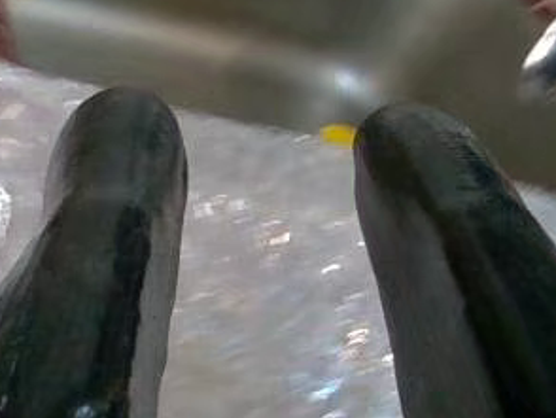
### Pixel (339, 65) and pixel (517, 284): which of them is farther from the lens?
Pixel (339, 65).

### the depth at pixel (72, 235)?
2.7 inches.

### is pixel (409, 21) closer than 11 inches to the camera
No.

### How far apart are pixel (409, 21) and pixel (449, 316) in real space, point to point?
20.9 inches.

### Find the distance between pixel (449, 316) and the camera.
2.9 inches.

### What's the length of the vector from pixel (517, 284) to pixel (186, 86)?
17.8 inches.

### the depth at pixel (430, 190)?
3.4 inches.

